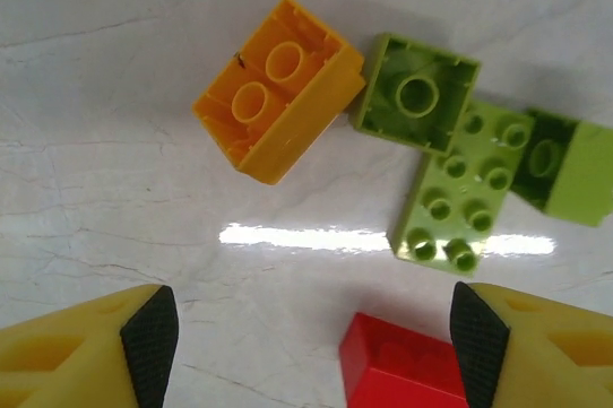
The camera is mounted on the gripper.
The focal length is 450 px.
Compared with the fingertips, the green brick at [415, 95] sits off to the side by 1.3 in right.
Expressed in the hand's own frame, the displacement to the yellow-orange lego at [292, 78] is 0.2 in left, 1.3 in up and 2.1 in forward.
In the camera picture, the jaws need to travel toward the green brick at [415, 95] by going up.
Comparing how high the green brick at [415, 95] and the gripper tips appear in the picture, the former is higher.
